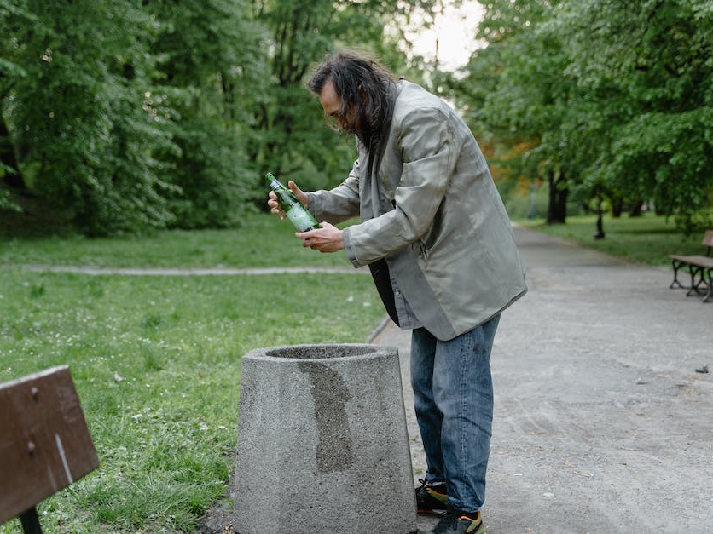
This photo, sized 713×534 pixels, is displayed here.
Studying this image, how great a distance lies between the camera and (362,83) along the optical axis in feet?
10.9

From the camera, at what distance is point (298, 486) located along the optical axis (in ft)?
11.0

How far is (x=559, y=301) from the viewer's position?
478 inches

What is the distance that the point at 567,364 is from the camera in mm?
7423

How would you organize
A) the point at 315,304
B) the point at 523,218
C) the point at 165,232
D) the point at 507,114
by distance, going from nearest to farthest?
the point at 315,304, the point at 507,114, the point at 165,232, the point at 523,218

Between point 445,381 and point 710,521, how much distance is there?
1.43 meters

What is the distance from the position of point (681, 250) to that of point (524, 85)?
5735mm

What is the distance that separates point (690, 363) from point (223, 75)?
25.0 m

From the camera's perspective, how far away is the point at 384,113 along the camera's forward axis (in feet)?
11.1

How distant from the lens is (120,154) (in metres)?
23.1

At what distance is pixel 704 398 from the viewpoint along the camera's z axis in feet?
20.2

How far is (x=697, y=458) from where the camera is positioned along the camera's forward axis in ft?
15.5

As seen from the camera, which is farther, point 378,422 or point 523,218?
point 523,218

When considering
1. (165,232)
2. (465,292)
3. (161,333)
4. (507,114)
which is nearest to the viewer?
(465,292)

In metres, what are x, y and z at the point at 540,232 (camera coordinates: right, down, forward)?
(8.29, -1.58, 37.27)

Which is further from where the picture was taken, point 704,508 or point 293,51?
point 293,51

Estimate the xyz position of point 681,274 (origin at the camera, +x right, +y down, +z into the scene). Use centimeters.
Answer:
(612, 14, 1559)

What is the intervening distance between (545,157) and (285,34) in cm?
1660

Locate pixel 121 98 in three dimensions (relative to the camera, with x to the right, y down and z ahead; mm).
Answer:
(-5958, -4282, 20779)

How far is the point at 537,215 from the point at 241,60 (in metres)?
40.5

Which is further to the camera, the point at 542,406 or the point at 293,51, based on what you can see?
the point at 293,51

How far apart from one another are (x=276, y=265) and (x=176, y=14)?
12911 millimetres

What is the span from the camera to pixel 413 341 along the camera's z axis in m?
3.79
